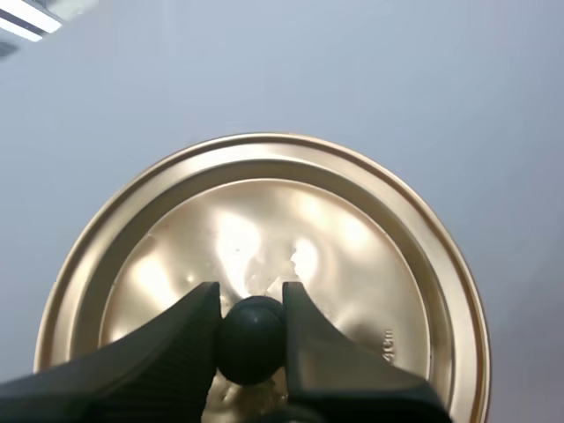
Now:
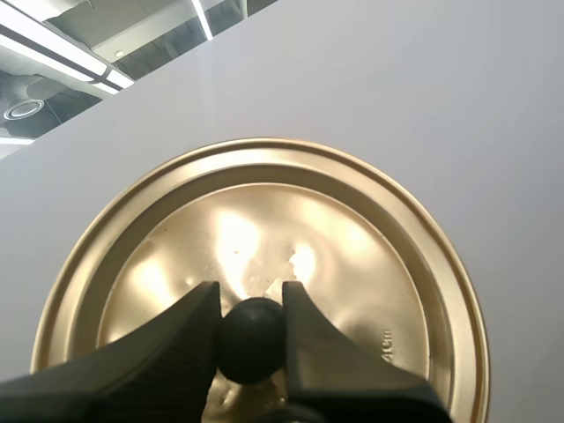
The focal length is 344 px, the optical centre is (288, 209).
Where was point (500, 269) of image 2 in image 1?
[482, 216]
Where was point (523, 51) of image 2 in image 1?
out of view
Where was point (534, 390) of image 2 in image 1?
[513, 340]
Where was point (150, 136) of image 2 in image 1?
[92, 83]
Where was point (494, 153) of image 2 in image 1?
[476, 92]
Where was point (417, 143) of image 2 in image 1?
[392, 83]
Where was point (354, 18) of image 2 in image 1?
out of view
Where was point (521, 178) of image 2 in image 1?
[504, 118]
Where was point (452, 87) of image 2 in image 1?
[431, 20]
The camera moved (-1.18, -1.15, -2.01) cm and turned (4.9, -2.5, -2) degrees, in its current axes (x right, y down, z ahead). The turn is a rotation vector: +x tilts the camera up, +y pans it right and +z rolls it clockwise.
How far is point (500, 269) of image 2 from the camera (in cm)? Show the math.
Same point in image 1: (482, 216)
Lens distortion: small
Corrected for the turn = (482, 216) rotated by (-4.9, 2.5, 2) degrees = (503, 253)
Parallax in y = 253 - 269 = -16 px
Pixels from centre = 253 - 209 = 44 px
Depth = (focal length × move down - pixels from centre × move ahead) / parallax = (344 × (-1.15) - 44 × (-2.01)) / (-16) = (-395.6 - (-88.44)) / (-16) = -307.16 / (-16) = 19.2 cm
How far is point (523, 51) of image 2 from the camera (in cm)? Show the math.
Same point in image 1: out of view, so can't triangulate
Depth by eye ≈ 24.2 cm
